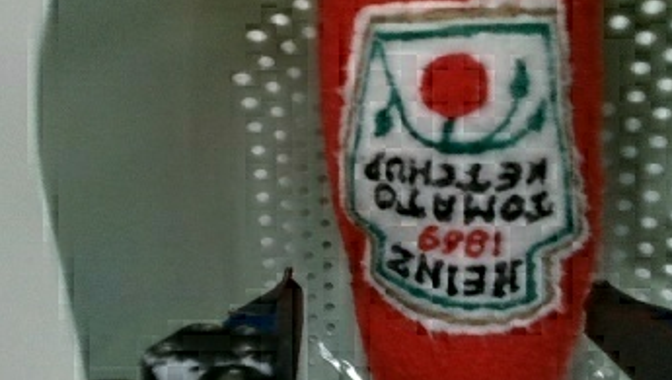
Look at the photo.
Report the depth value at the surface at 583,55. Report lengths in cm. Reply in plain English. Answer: 13.5 cm, roughly.
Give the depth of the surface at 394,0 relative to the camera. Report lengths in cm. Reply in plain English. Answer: It's roughly 13.4 cm from the lens.
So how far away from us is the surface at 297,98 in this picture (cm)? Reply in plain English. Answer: It's roughly 18.1 cm from the lens.
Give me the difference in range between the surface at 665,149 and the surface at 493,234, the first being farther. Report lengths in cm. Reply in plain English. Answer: by 3.6 cm
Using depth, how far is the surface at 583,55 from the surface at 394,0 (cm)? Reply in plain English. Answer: Approximately 4.4 cm.
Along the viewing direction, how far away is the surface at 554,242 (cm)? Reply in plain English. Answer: Roughly 14.1 cm.
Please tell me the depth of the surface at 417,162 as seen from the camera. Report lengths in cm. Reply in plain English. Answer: Roughly 14.0 cm from the viewpoint.
